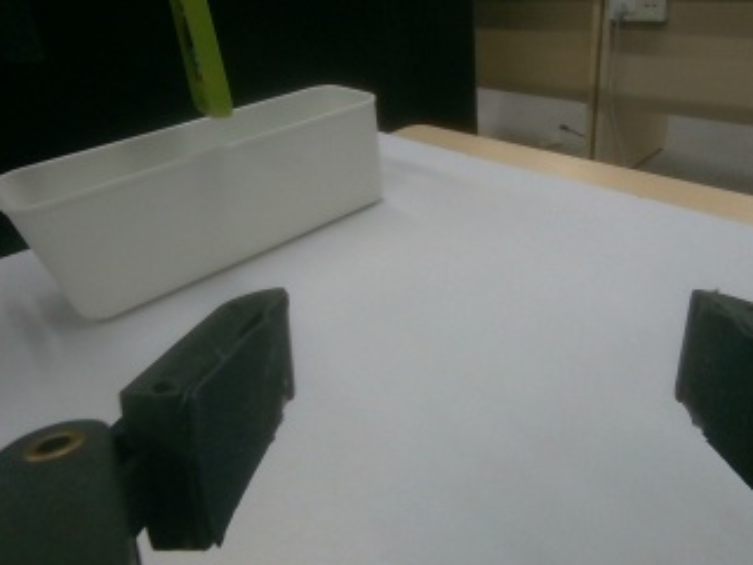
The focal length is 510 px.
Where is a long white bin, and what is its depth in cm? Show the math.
Pixel: (140, 213)
Opposite edges: (33, 251), (378, 155)
Size in the image = √((378 - 33)² + (251 - 155)²) = 358 px
Physical size ≈ 25.7 cm
Distance from the camera = focal length × physical size / size in the image = 510 × 25.7 / 358 = 36.6 cm
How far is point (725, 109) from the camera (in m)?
1.520
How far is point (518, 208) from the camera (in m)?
0.447
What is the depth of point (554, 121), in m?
2.807
